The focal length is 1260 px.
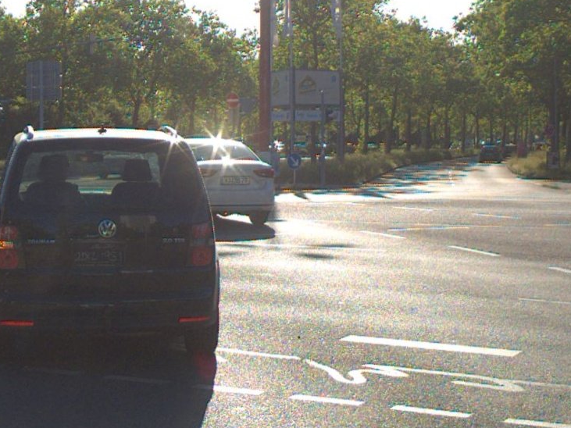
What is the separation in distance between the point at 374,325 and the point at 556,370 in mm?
2217

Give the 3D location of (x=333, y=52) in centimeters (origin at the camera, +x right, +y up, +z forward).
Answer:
(235, 751, 6131)

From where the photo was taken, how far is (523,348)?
32.1ft

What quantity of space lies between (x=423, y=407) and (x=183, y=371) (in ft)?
6.06

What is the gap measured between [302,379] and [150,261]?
1.28 meters

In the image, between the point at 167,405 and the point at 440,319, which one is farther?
the point at 440,319

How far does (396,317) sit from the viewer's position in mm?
11283

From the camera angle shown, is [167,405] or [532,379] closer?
[167,405]

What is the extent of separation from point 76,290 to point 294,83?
47.0 m

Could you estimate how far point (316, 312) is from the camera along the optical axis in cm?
1163

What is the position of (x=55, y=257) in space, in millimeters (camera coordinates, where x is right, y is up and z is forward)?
(-1495, -267, 8207)

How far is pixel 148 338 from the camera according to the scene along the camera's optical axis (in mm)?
8422

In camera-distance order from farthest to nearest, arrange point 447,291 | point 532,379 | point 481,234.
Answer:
point 481,234 > point 447,291 > point 532,379

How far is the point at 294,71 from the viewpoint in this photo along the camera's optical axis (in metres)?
61.1

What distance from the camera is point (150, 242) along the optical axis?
8.29 metres

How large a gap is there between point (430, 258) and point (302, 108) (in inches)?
1548

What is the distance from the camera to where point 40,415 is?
7716mm

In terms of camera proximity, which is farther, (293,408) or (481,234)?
(481,234)

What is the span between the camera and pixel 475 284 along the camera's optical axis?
13.8 m

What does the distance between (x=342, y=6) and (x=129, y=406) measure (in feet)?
165

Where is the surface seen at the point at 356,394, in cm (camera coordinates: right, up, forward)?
(44, -108, 802)

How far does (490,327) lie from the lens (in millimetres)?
10776

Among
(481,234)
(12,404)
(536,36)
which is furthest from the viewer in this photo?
(536,36)
